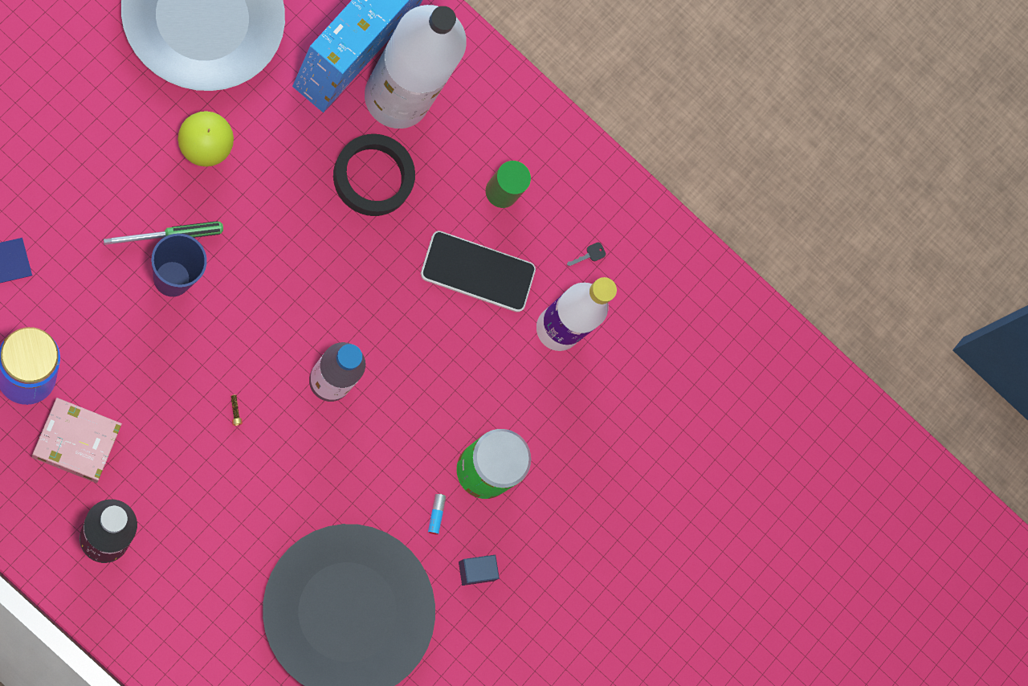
Q1. The spot at x=192, y=48 — depth (m)?
A1. about 3.0 m

Q2. Is the cup at x=177, y=263 less than 2 m away from where the picture was taken? Reply YES or NO.
A2. NO

Q3. I want to know how far the cup at x=177, y=263 is from the jar at x=28, y=365. I need it in m.
A3. about 0.3 m

Q4. Depth estimate for the jar at x=28, y=365, please. I need it in m.
A4. about 2.8 m

Q5. Depth estimate for the block at x=479, y=569, please. I need it in m.
A5. about 2.9 m

Q6. Compute the depth of the spot at x=349, y=524 in camera coordinates. I need it in m.
A6. about 2.9 m

